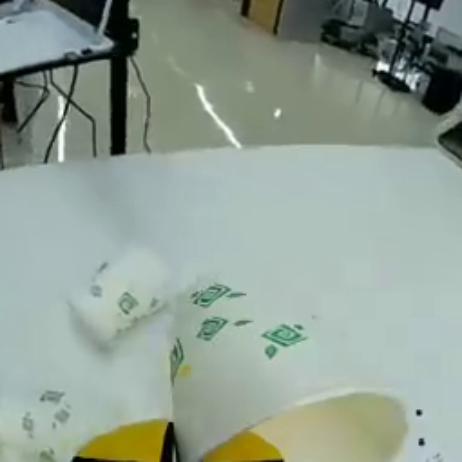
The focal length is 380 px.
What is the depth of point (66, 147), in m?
1.889
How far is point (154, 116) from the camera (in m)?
2.232
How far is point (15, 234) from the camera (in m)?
0.426
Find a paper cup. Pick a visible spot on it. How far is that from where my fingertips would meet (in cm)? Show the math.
Where the fingertips would meet: pixel (208, 388), depth ≈ 12.8 cm
Paper cup: pixel (124, 294), depth ≈ 32.0 cm
Forward = object depth - fingertip depth = 32.0 - 12.8 = 19.2 cm
Right of the fingertips ≈ -5.6 cm
Down from the fingertips ≈ -0.3 cm
Straight-line distance = √(forward² + right² + down²) = √(19.2² + (-5.6)² + (-0.3)²) = 20.0 cm
